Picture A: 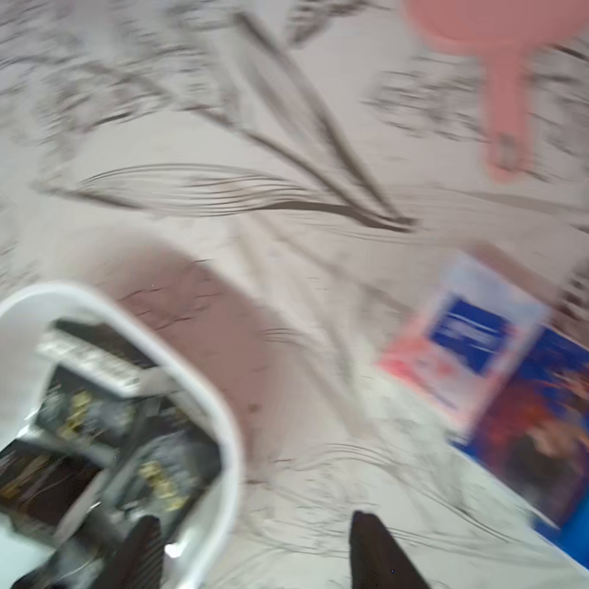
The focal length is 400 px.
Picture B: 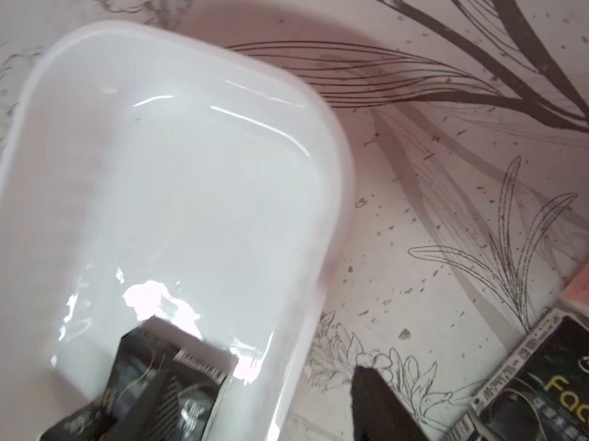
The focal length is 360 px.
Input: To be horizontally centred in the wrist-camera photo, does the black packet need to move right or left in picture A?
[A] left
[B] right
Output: [B]
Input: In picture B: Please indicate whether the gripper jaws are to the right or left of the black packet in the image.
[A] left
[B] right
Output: [A]
